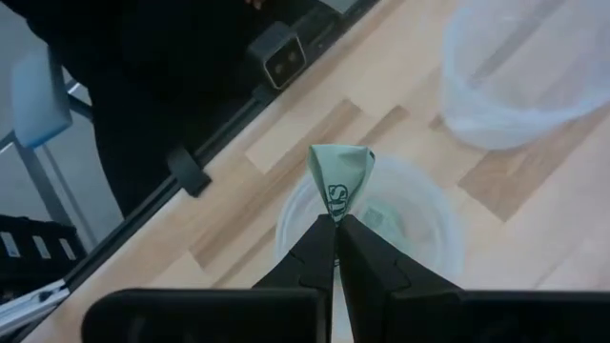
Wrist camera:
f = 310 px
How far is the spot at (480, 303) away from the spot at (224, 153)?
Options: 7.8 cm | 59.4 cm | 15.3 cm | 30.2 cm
30.2 cm
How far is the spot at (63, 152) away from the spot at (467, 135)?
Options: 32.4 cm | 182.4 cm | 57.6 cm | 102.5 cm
182.4 cm
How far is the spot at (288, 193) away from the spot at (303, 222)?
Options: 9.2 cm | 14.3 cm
9.2 cm
